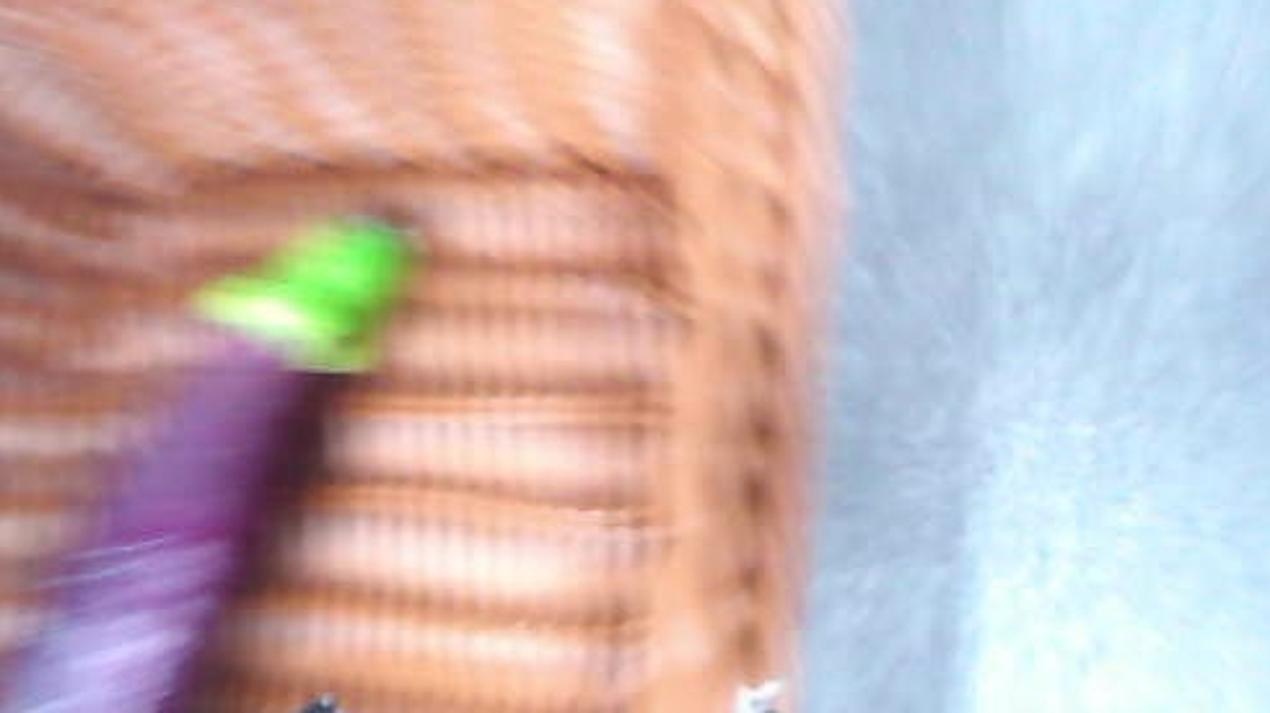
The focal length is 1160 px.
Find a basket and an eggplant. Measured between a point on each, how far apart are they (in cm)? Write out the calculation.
Basket: at (488, 403), depth ≈ 23.8 cm
Eggplant: at (136, 613), depth ≈ 21.0 cm
Difference across the image ≈ 7.4 cm
Depth difference = 23.8 - 21.0 = 2.8 cm
Distance = √(difference across the image² + depth difference²) = √(7.4² + 2.8²) = 7.9 cm
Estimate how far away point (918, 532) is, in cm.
21.5
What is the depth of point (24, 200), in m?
0.24
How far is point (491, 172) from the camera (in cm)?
23.3
